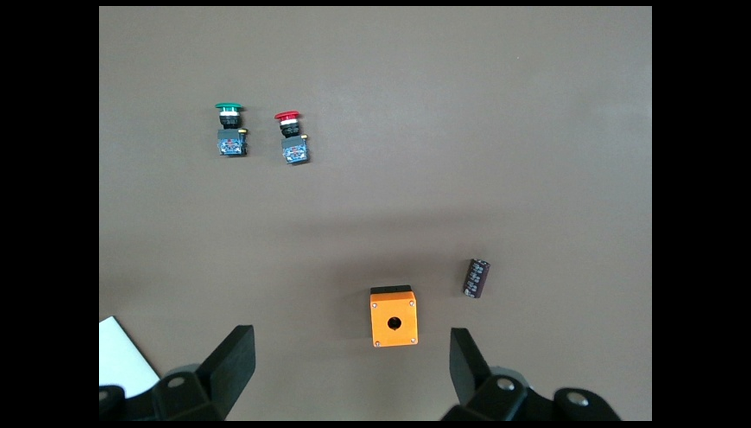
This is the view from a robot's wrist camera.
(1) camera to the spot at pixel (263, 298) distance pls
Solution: 23.0 inches
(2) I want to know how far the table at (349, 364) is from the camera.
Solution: 24.0 inches
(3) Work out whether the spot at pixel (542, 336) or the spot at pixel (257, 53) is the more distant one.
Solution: the spot at pixel (542, 336)
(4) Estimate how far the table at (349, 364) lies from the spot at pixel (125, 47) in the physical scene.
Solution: 25.2 inches
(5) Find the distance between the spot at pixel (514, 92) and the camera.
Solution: 21.4 inches
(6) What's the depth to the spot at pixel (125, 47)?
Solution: 20.3 inches
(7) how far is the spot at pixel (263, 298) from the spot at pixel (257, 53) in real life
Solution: 16.0 inches
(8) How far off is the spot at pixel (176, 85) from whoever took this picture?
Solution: 20.8 inches
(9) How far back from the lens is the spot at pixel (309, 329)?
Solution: 23.5 inches
